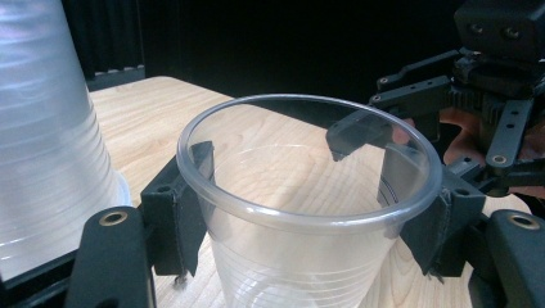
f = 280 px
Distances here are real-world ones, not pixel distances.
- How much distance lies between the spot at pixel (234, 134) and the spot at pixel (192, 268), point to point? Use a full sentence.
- The spot at pixel (234, 134) and the spot at pixel (192, 268) are 5 cm apart.
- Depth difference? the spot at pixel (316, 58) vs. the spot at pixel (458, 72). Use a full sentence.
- Seen from the camera, the spot at pixel (316, 58) lies further off than the spot at pixel (458, 72) by about 73 cm.
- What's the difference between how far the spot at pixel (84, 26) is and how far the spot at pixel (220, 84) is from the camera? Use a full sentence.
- Relative to the spot at pixel (220, 84), the spot at pixel (84, 26) is further back by 60 cm.
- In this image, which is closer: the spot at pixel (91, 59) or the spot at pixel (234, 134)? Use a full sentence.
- Between the spot at pixel (91, 59) and the spot at pixel (234, 134), the lens is nearest to the spot at pixel (234, 134).
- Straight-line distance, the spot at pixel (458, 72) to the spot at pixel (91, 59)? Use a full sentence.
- The segment joining the spot at pixel (458, 72) and the spot at pixel (91, 59) has a length of 240 cm.
